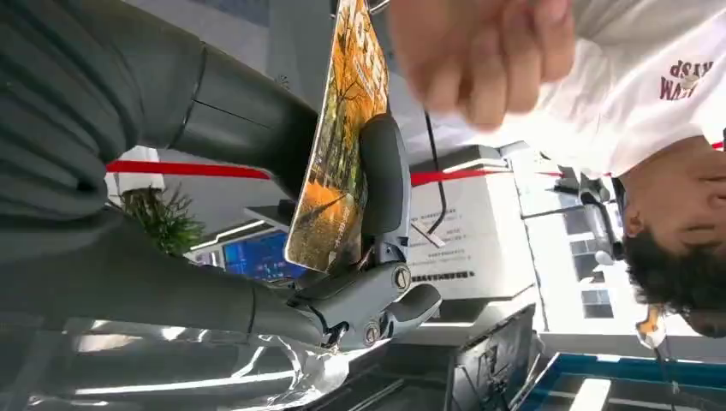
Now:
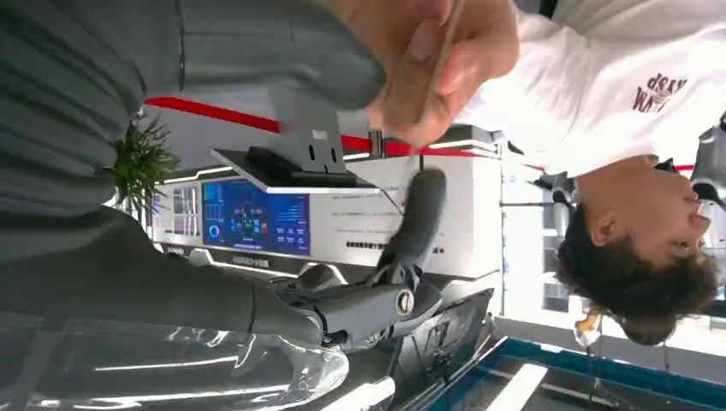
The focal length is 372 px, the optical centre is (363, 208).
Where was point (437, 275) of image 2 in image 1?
[472, 300]
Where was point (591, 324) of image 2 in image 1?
[654, 323]
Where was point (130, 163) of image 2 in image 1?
[159, 237]
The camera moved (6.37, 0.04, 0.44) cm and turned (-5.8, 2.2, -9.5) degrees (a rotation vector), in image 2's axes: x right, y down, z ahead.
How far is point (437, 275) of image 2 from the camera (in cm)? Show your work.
Match in image 1: (472, 300)
Lens distortion: small
Corrected for the turn = (472, 300) rotated by (5.8, -2.2, 9.5) degrees = (442, 275)
Parallax in x = 442 - 437 = 5 px, too small to triangulate
Depth: about 503.3 cm
